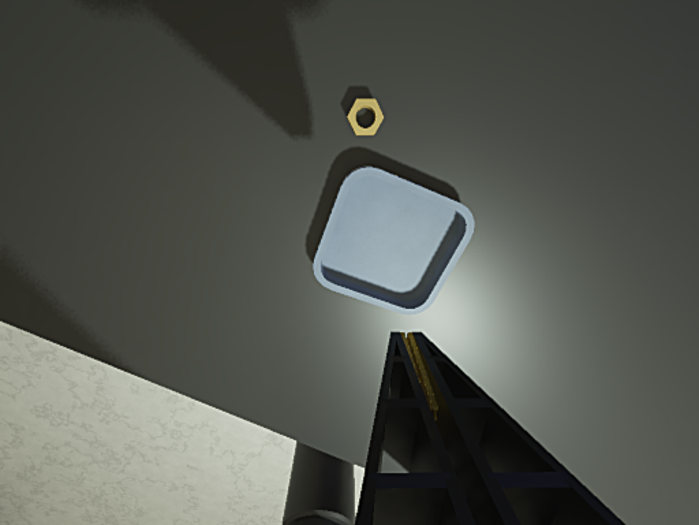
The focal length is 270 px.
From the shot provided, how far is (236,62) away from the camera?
0.537 feet

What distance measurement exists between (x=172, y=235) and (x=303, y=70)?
0.147 m

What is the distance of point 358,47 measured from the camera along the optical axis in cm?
16.1

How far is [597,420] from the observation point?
0.283 meters

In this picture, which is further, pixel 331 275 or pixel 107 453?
pixel 107 453

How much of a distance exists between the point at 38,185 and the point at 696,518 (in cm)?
78.5

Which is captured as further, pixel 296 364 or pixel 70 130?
pixel 296 364

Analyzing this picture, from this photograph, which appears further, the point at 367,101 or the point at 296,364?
the point at 296,364

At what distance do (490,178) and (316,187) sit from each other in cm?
12.2

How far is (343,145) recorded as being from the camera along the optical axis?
182 mm

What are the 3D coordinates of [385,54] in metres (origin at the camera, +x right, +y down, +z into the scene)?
(0.021, -0.124, 0.162)

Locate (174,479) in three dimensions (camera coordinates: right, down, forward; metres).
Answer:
(-0.872, 1.076, 1.361)

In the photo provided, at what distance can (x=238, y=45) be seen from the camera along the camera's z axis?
6.32 inches

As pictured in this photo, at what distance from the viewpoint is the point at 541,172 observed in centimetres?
18.9

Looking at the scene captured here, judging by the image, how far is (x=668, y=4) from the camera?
15.4cm

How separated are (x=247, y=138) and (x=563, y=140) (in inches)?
8.19

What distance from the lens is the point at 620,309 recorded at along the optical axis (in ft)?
0.759
